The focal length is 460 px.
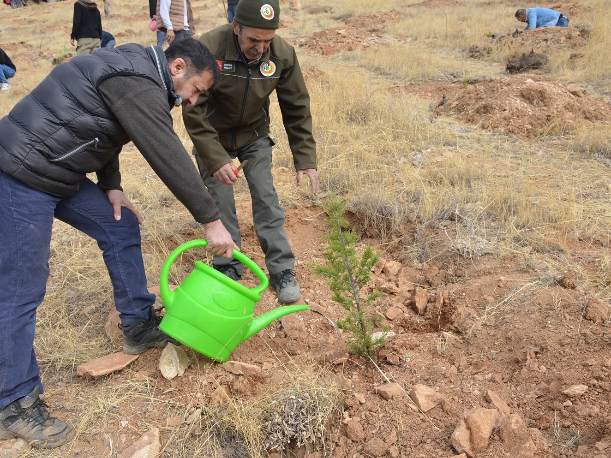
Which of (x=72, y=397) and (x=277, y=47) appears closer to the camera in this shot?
(x=72, y=397)

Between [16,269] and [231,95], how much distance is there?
4.55 feet

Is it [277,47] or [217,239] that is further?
[277,47]

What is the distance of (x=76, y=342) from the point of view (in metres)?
2.38

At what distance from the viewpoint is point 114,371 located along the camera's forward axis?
2186 mm

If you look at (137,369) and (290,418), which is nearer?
(290,418)

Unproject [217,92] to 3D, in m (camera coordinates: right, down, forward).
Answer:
(-0.49, -0.76, 2.53)

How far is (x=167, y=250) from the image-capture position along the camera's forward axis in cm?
324

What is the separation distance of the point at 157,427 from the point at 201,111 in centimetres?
156

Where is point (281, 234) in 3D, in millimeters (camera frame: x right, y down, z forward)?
(-148, 37, 2836)

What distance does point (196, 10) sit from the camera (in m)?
19.7

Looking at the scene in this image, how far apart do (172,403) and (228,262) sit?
1.00 m

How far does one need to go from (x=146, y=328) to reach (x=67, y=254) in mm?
1364

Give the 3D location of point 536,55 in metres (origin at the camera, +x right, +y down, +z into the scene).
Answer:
(3.64, -2.74, 7.33)

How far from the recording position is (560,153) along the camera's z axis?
4.45 m

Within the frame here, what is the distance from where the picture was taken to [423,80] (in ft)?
23.9

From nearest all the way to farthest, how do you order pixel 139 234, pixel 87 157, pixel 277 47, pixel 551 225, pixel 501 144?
pixel 87 157, pixel 139 234, pixel 277 47, pixel 551 225, pixel 501 144

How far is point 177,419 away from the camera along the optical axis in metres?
1.94

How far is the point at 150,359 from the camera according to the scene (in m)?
2.25

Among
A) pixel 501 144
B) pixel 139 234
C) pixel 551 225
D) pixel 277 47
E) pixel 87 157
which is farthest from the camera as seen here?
pixel 501 144

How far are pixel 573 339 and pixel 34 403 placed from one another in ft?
7.61

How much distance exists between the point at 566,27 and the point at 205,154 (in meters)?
8.90

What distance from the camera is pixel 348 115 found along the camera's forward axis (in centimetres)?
538
